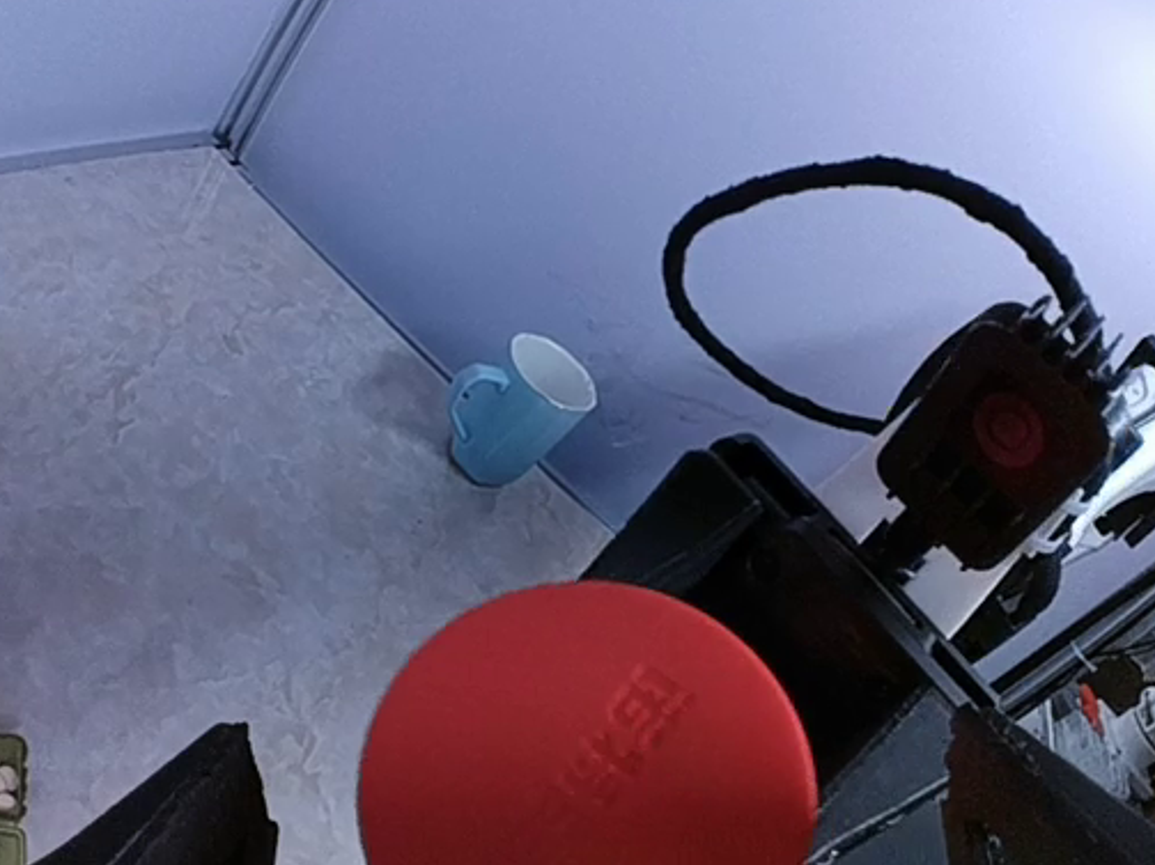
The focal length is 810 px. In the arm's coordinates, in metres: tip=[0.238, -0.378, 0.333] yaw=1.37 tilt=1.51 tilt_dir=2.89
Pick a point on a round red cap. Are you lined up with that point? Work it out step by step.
Round red cap: at (584, 753)
Going straight down, the gripper lands at: (604, 771)
Error right in the image: about -0.013 m
Error up in the image: about -0.009 m (as if seen from straight overhead; perspective puts the point's pixel above the landing spot)
Image right, in the arm's axes = (cos(yaw), sin(yaw)) = (cos(1.37), sin(1.37)) = (0.199, 0.980)
Image up, in the arm's axes = (-sin(yaw), cos(yaw)) = (-0.980, 0.199)
Move = error right * image right + error up * image up = -0.013 * (0.199, 0.980) + (-0.009) * (-0.980, 0.199) = (0.006, -0.015) m
Goal = tip + move = (0.238, -0.378) + (0.006, -0.015) = (0.244, -0.393) m
Length of the move = sqrt(0.006^2 + (-0.015)^2) = 0.016 m
Lined up (within 0.02 m)? 0.016 < 0.02, so yes
